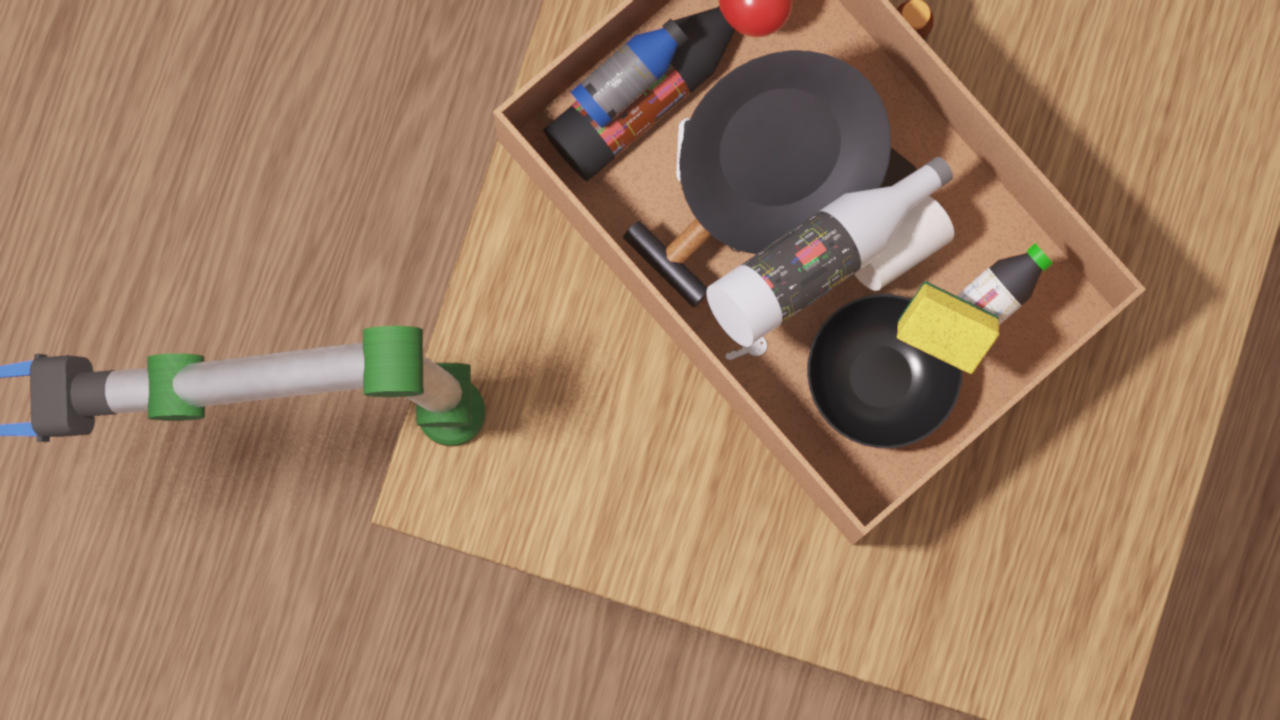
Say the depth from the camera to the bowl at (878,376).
3.69 metres
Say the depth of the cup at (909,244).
3.61 metres
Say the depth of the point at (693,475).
3.68 metres
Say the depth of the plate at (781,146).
3.56 metres
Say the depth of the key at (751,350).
3.69 metres
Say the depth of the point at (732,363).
3.69 metres
